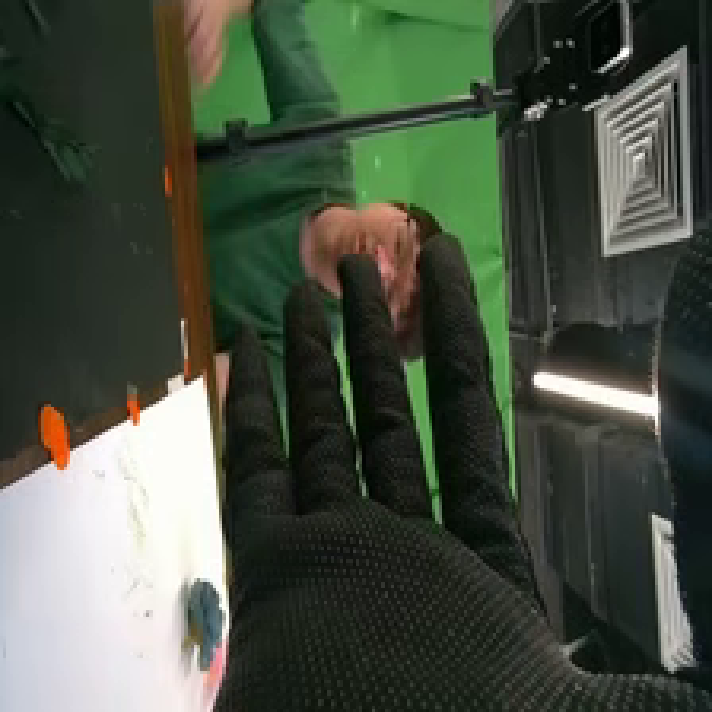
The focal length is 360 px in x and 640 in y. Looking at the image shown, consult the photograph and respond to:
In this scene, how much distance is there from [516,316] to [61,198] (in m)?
3.037

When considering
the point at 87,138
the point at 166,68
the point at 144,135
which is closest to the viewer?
the point at 87,138

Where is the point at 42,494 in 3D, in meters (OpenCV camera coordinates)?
(-0.157, 0.039, 0.176)

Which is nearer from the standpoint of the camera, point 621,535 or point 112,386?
point 112,386

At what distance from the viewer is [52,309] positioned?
196mm

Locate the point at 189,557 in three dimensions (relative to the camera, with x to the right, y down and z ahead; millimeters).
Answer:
(-168, 114, 353)

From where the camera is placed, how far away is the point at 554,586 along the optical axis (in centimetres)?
255.6

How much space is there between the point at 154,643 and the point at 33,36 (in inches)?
9.32

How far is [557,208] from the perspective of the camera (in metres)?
2.433

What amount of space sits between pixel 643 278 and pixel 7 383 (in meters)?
2.368

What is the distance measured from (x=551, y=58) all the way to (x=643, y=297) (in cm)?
179.5

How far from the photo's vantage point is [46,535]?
176mm

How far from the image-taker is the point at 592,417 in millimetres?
2187

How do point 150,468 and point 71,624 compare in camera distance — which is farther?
point 150,468

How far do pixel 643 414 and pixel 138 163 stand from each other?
2086 mm

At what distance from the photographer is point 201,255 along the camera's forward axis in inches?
19.61

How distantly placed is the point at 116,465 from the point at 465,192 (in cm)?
153.6

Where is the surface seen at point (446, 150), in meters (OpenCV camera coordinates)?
(0.379, -0.495, 1.558)

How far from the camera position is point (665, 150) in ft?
5.513

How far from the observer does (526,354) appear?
2.794 metres

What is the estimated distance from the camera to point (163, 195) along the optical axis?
372mm

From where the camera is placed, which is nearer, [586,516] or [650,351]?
[650,351]

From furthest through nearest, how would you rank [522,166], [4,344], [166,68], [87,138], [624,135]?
1. [522,166]
2. [624,135]
3. [166,68]
4. [87,138]
5. [4,344]
